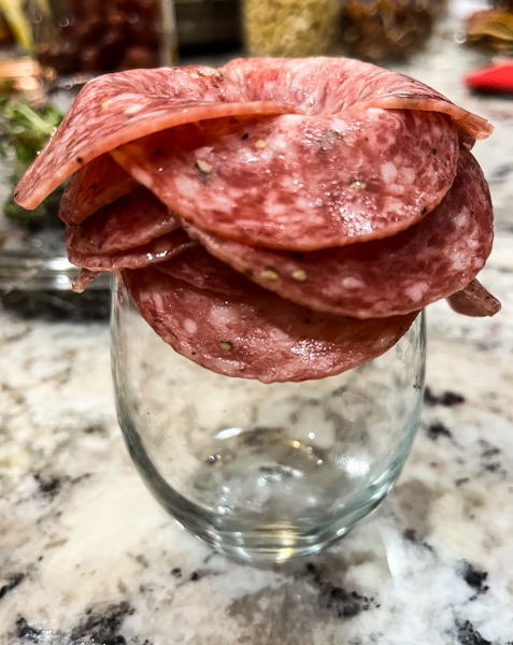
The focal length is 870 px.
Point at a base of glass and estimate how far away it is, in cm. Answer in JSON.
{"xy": [267, 495], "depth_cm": 28.9}
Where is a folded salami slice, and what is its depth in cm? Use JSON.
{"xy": [301, 174], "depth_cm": 20.8}
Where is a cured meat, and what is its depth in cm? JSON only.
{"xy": [273, 209], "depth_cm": 20.4}
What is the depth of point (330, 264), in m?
0.212
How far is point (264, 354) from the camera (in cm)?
22.8
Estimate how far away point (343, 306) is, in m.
0.213
